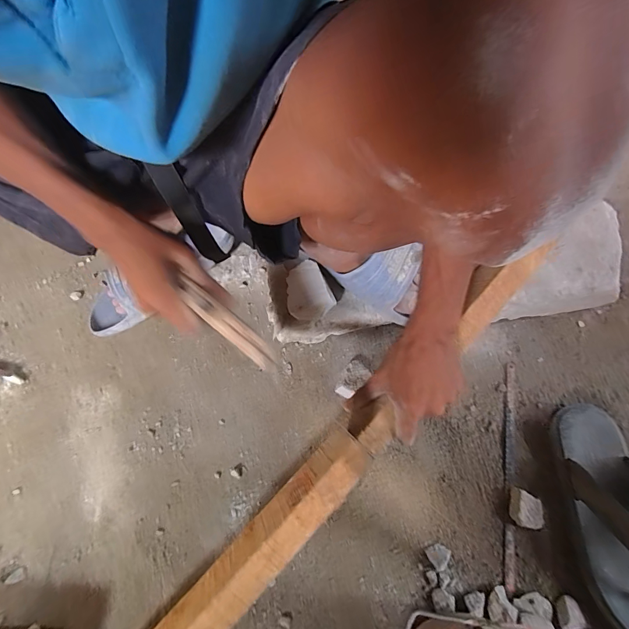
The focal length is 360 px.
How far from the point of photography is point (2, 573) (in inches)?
18.46

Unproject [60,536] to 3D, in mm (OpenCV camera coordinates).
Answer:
(-338, 296, 482)

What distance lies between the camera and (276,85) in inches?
8.54

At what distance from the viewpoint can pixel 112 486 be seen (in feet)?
1.651

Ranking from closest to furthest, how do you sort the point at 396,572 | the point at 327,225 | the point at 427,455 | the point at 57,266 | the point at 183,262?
1. the point at 327,225
2. the point at 183,262
3. the point at 396,572
4. the point at 427,455
5. the point at 57,266

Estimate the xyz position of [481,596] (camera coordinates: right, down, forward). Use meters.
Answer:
(0.195, 0.330, 0.423)

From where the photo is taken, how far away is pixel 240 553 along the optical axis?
377 mm

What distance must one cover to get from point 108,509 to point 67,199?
40.6 cm

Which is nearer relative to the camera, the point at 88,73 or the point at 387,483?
the point at 88,73

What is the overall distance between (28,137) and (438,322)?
0.413 meters

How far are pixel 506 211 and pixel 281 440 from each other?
464mm

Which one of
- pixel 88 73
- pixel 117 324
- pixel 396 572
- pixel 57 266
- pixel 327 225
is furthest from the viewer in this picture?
pixel 57 266

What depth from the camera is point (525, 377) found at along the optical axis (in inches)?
21.01

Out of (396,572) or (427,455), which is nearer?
(396,572)

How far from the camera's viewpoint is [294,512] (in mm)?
373

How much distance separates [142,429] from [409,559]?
40.2 cm

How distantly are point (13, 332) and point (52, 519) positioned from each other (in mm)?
317

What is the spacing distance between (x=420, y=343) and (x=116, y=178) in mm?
361

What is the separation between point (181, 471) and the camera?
0.508m

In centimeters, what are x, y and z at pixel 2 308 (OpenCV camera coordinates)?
(-54.8, -1.1, 63.5)

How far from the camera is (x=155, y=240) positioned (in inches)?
13.50

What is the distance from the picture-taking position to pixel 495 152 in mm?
101

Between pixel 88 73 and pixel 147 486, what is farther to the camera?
pixel 147 486
